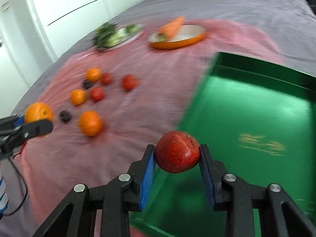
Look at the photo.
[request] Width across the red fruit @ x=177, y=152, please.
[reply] 1.2 inches
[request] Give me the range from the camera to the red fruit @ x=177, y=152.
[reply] 3.8 inches
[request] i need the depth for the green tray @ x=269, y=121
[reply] 7.5 inches
